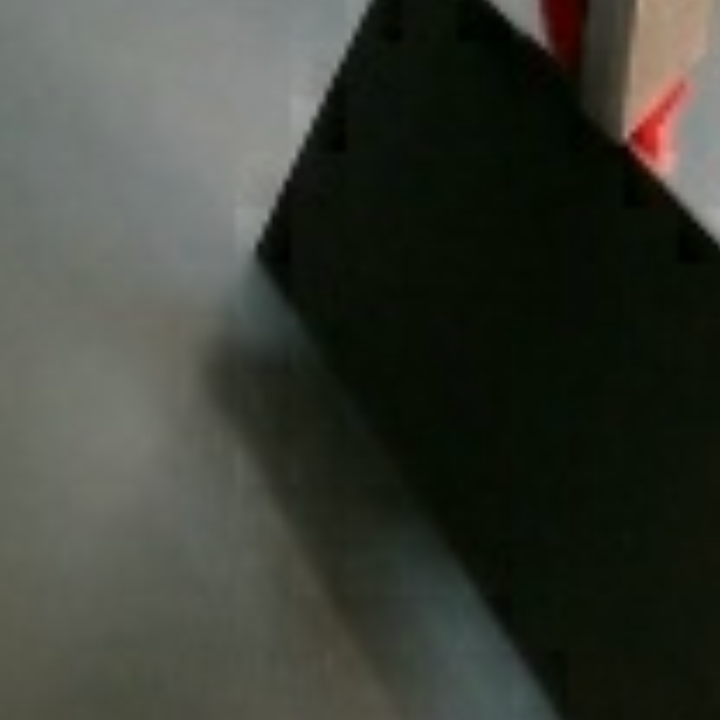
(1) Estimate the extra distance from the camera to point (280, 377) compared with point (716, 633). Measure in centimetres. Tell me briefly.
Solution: Roughly 3.0 centimeters farther from the camera.
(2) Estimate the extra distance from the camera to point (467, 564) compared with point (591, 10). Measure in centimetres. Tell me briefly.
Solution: Roughly 2.5 centimeters farther from the camera.
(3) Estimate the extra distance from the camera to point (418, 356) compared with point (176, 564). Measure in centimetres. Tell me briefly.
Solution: Roughly 4.2 centimeters farther from the camera.
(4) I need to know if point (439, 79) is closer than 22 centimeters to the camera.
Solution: Yes.
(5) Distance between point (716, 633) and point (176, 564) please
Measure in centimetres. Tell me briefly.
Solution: Just about 6.3 centimeters.
